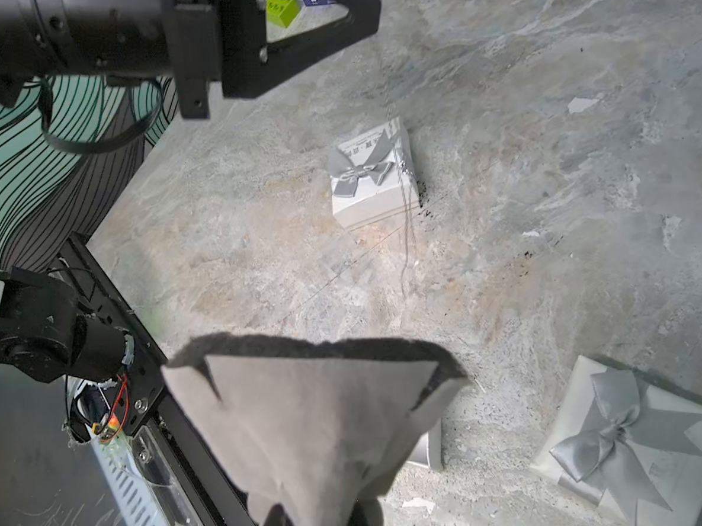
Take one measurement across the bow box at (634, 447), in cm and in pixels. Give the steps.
Physical size ≈ 7.5 cm
Edge pixels: (605, 514), (660, 388)
Size in the image = √((660 - 605)² + (514 - 388)²) = 137 px
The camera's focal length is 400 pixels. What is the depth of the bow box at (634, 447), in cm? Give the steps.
Depth = focal length · physical size / size in the image = 400 · 7.5 / 137 = 21.9 cm
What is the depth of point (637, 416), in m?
0.23
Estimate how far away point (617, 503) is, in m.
0.23
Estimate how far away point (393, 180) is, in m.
0.34
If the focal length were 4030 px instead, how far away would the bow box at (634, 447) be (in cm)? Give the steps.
Depth = focal length · physical size / size in the image = 4030 · 7.5 / 137 = 220.6 cm
